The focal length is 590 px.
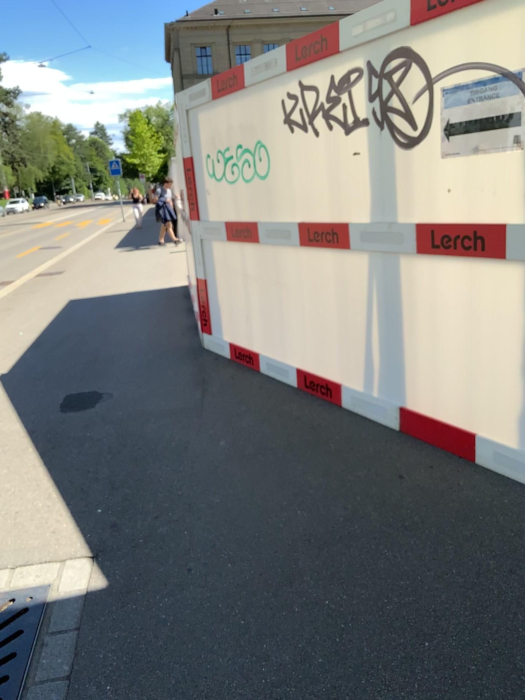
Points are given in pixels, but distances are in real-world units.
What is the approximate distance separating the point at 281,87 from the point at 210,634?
2956mm

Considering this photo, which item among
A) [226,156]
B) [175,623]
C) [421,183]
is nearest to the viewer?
[175,623]

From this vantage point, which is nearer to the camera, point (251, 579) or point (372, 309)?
point (251, 579)

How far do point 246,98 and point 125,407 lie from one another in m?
2.20

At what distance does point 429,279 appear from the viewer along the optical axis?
286cm

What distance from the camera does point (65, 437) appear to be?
3.57 meters

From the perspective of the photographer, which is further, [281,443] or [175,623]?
[281,443]

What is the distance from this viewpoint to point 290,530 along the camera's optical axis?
95.5 inches

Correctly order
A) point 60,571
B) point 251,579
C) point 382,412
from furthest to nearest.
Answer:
point 382,412 > point 60,571 > point 251,579

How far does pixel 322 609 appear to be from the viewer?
1.97 meters

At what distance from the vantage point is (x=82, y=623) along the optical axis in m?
2.03

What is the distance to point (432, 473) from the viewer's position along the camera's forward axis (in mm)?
2748

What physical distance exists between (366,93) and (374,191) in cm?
48

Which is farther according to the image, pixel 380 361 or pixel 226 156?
pixel 226 156

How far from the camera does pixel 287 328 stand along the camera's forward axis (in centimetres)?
409

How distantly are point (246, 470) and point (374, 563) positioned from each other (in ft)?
3.11

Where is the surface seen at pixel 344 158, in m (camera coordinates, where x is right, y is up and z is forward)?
(0.43, 1.02, 3.16)

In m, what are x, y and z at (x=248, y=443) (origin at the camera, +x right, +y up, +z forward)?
(-0.08, -0.53, 3.28)

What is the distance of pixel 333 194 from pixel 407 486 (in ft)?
5.39

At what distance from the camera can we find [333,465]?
9.63 feet

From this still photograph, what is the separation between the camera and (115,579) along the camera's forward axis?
87.9 inches

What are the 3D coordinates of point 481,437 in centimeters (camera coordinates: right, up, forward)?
(103, -42, 277)

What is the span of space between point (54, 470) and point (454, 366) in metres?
2.14
